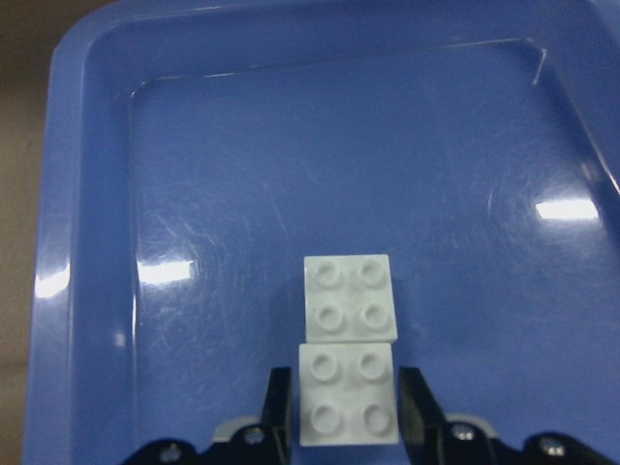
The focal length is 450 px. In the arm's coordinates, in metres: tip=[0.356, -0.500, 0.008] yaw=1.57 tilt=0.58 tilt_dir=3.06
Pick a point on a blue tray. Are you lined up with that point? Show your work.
Blue tray: at (87, 242)
Going straight down, the gripper lands at: (345, 394)
Error right in the picture ≈ -0.095 m
Error up in the picture ≈ 0.053 m
Picture right, in the arm's axes = (cos(yaw), sin(yaw)) = (cos(1.57), sin(1.57)) = (0.001, 1.000)
Picture up, in the arm's axes = (-sin(yaw), cos(yaw)) = (-1.000, 0.001)
Move = error right × picture right + error up × picture up = -0.095 × (0.001, 1.000) + 0.053 × (-1.000, 0.001) = (-0.053, -0.095) m
Goal = tip + move = (0.356, -0.500) + (-0.053, -0.095) = (0.303, -0.595) m
Distance to move = √((-0.053)² + (-0.095)²) = 0.109 m
Lined up (within 0.02 m)? 0.109 ≥ 0.02, so no
